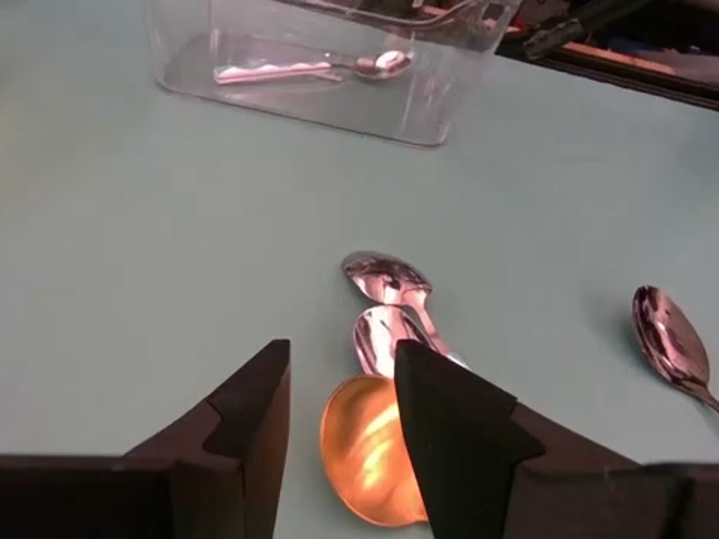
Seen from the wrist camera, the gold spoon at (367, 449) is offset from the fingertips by 13 mm to the right.
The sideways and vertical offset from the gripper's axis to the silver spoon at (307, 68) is 3 mm to the left and 78 mm up.
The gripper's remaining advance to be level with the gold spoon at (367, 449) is 35 mm.
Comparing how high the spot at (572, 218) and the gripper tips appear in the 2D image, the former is higher.
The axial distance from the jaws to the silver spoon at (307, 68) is 307 mm.
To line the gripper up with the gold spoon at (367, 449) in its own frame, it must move 54 mm down.
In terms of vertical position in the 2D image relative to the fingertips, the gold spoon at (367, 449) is further down.
